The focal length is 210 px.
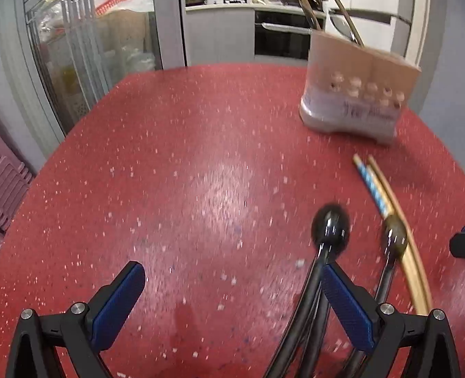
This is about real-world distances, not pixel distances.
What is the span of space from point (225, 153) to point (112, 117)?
234 mm

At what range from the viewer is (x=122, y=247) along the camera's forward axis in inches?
5.85

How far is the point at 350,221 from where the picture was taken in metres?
0.160

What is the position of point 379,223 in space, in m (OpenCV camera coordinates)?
(0.132, 0.029, 0.156)

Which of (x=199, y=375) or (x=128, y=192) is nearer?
(x=199, y=375)

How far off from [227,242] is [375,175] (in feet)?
0.564

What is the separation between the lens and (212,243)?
0.496 feet

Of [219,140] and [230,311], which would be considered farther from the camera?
[219,140]

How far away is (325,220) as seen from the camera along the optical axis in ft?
0.489

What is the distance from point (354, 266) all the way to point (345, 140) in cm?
16.9

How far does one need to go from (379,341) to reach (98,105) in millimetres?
514

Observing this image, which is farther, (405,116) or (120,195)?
(405,116)

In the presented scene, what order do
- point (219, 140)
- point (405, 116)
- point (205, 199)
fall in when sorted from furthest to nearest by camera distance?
point (405, 116) → point (219, 140) → point (205, 199)

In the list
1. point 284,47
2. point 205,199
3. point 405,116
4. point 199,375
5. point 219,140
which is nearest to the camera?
point 199,375

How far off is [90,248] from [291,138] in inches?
9.43

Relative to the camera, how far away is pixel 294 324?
4.16 inches

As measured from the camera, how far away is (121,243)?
151 millimetres

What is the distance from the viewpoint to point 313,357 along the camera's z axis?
8.9 centimetres

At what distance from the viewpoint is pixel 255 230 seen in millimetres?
157

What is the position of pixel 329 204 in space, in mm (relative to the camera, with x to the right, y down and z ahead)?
(82, 12, 167)

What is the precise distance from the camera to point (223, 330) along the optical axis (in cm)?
10.9

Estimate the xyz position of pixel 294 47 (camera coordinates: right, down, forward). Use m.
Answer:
(0.544, -1.261, 1.524)

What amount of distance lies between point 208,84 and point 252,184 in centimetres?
27.4
